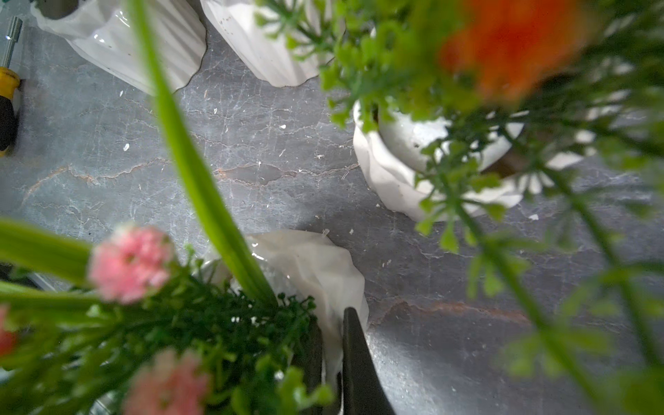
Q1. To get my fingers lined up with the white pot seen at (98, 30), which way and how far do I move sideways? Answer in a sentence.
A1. That's 16.3 centimetres left.

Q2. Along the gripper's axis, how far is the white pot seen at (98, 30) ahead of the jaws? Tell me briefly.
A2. Roughly 13.2 centimetres.

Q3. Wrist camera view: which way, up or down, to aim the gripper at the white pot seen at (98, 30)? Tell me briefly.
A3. Up from the camera's view.

